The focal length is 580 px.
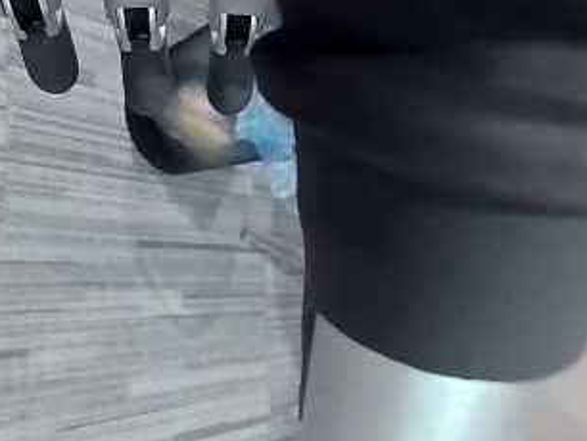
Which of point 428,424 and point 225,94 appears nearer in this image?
point 428,424

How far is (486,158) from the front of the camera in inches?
2.70

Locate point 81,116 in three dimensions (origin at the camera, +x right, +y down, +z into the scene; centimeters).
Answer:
(-27.9, -13.7, 74.0)

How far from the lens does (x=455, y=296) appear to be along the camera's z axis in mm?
77

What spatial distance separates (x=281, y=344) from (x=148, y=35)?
2.995 ft

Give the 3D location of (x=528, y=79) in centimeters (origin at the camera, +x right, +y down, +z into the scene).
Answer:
(2.6, -1.6, 6.5)

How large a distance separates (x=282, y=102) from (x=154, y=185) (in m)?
0.779

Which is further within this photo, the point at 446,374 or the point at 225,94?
the point at 225,94

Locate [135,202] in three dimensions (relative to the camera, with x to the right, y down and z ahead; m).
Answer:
(-0.223, -0.026, 0.800)

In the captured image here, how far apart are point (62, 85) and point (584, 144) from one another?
14.6 cm

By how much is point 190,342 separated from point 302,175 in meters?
0.818

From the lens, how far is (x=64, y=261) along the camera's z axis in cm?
71.1

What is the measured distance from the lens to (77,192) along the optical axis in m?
0.730

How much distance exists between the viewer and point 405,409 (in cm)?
8.5

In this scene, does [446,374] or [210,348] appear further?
[210,348]

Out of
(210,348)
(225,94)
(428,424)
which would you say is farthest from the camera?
(210,348)

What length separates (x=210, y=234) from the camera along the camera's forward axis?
911 millimetres

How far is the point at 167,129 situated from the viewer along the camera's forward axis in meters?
0.791

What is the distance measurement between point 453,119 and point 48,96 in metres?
0.730

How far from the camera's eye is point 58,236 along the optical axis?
0.707 m

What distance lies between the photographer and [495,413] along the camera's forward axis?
0.087 metres

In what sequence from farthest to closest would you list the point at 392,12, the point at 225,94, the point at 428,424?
the point at 225,94, the point at 428,424, the point at 392,12

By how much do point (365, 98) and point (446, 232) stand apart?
2.0 centimetres
